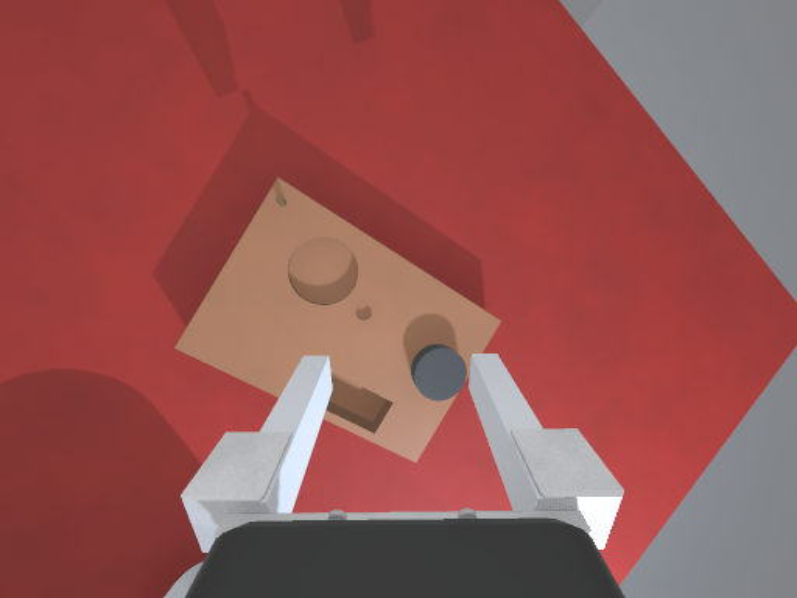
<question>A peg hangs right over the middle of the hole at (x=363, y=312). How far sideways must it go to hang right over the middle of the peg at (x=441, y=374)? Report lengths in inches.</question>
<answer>3.0 inches</answer>
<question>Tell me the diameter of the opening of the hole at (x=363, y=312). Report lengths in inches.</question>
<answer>0.5 inches</answer>
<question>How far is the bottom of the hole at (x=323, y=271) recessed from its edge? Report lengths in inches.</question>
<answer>0.3 inches</answer>
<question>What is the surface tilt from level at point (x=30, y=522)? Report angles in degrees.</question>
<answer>0 degrees</answer>
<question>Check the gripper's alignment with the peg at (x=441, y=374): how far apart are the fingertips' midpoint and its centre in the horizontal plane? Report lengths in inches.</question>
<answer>2.0 inches</answer>
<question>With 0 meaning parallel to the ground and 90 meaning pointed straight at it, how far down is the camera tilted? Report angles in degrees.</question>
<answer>78 degrees</answer>
